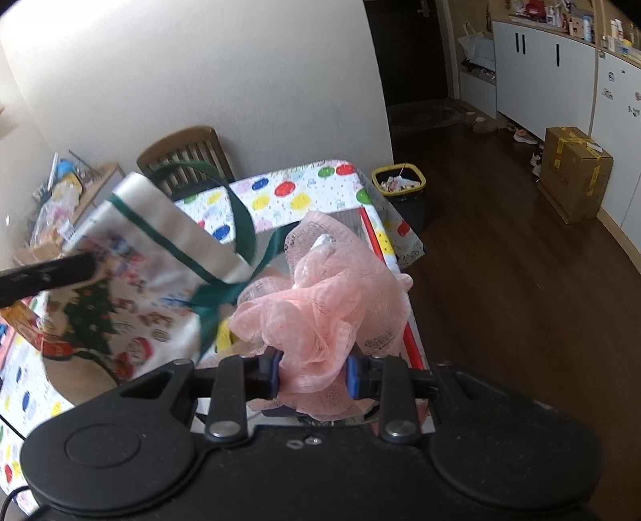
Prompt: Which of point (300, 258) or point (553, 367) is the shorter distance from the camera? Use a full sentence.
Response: Of the two, point (300, 258) and point (553, 367), the one nearest the camera is point (300, 258).

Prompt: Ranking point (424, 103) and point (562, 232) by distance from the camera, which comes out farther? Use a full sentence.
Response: Comparing point (562, 232) and point (424, 103), the more distant object is point (424, 103).

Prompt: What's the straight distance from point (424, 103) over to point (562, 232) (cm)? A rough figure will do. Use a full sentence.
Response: The distance of point (424, 103) from point (562, 232) is about 192 centimeters.

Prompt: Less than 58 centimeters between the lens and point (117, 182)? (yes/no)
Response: No.

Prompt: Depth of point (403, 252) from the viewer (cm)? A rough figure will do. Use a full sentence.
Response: From the look of it, point (403, 252) is 73 centimeters from the camera.

